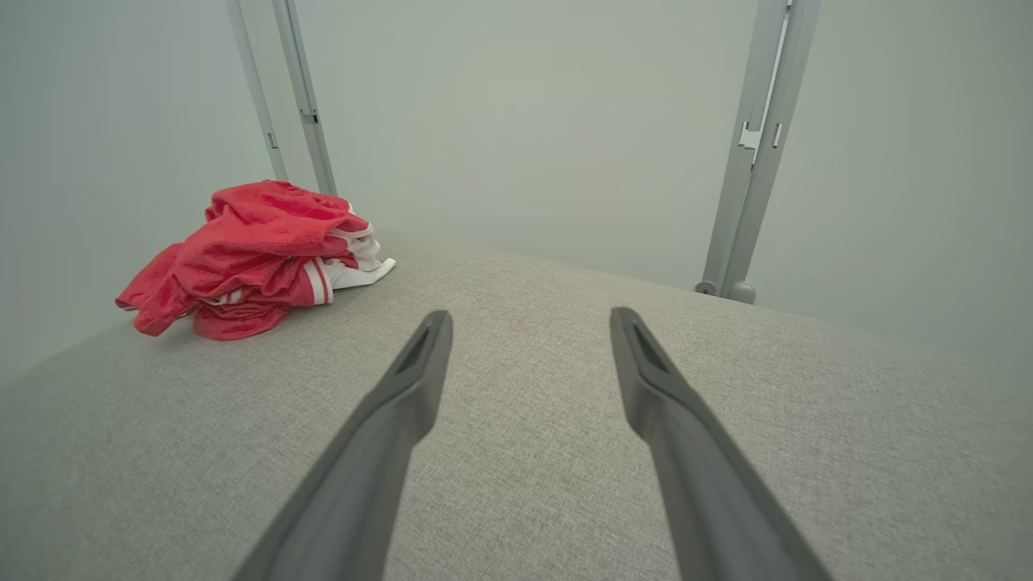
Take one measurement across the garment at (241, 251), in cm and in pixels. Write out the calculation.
True size ≈ 13.4 cm
Edges: (216, 193), (274, 325)
Size in the image = √((274 − 216)² + (325 − 193)²) = 144 px
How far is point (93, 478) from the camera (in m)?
0.247
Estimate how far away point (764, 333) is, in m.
0.345
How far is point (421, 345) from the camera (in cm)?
9.6
